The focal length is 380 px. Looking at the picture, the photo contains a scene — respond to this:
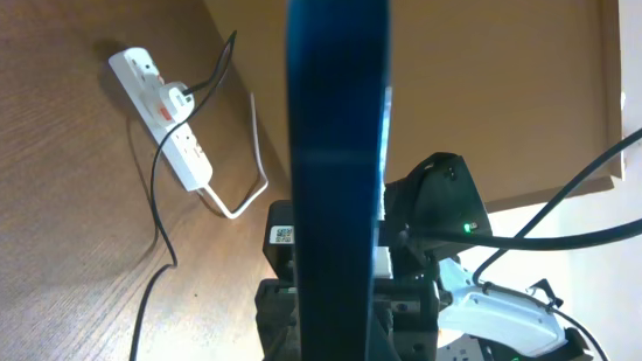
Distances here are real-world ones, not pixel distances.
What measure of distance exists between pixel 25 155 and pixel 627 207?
11.142 ft

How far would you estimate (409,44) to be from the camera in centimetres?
80.1

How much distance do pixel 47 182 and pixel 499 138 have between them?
850 mm

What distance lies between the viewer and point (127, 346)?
0.394 meters

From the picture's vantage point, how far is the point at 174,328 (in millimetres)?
463

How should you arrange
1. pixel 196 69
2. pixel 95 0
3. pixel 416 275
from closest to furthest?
pixel 416 275 → pixel 95 0 → pixel 196 69

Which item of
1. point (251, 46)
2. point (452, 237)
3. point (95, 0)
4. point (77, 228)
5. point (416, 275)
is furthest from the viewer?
point (251, 46)

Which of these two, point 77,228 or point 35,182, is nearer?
point 35,182

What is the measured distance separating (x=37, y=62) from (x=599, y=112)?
39.61 inches

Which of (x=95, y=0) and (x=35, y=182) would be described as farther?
(x=95, y=0)

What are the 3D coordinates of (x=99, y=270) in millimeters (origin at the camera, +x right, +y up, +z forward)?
(-223, -91, 391)

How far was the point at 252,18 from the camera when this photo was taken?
0.847 metres

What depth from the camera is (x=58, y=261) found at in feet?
1.160

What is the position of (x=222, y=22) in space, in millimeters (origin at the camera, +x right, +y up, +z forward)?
(-217, 349, 854)

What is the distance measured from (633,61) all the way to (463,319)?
288.4 cm

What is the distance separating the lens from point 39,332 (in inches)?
12.57

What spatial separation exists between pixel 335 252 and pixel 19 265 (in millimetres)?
372

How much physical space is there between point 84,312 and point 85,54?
0.295m

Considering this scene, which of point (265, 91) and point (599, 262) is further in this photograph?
point (599, 262)

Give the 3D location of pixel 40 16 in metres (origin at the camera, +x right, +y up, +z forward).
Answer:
(-0.297, 0.173, 0.417)

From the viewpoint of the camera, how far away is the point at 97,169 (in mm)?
428

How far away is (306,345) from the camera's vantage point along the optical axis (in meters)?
0.060

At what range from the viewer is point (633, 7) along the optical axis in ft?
7.230
